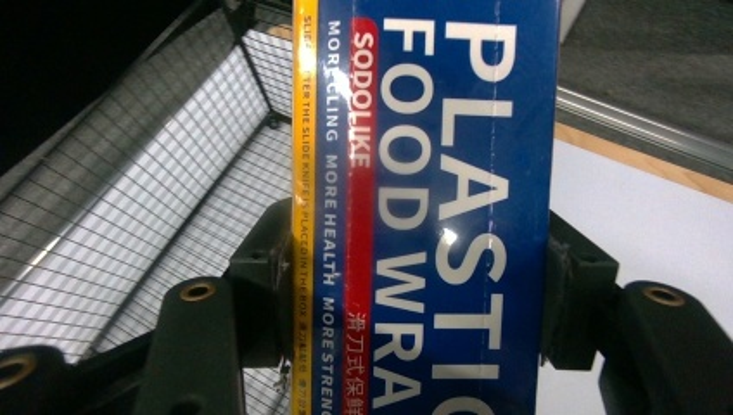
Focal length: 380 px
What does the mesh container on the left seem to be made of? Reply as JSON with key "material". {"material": "metal wire"}
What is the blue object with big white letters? It is a box of plastic food wrap.
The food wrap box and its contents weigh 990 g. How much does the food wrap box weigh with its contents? 990 g
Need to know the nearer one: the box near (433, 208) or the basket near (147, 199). the box
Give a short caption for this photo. Gripper holding a plastic food wrap box
